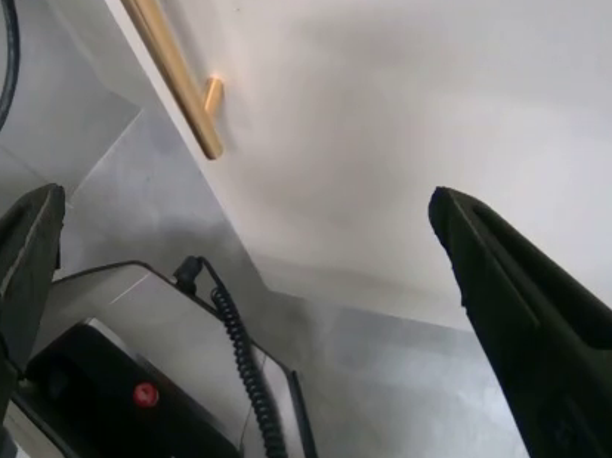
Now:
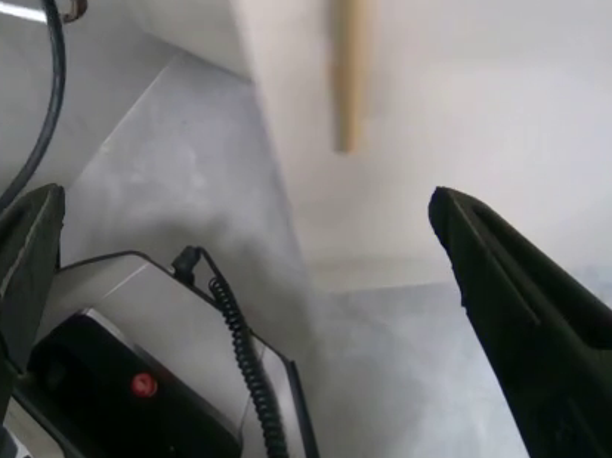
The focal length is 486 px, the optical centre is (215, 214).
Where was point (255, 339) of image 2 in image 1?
[256, 348]
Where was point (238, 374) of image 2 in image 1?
[240, 384]
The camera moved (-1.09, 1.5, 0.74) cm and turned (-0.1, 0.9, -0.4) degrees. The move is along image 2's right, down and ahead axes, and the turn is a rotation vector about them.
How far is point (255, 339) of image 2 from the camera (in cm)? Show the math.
Same point in image 1: (256, 348)
Lens distortion: small
Corrected for the turn = (256, 348) rotated by (0.1, -0.9, 0.4) degrees = (247, 347)
Shift in x = 247 - 255 = -8 px, too small to triangulate
Depth ~ 72.5 cm
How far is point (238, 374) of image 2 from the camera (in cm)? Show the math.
Same point in image 1: (240, 384)
Lens distortion: small
Corrected for the turn = (240, 384) rotated by (0.1, -0.9, 0.4) degrees = (231, 383)
Shift in y = 383 - 374 = 9 px, too small to triangulate
Depth ~ 70.3 cm
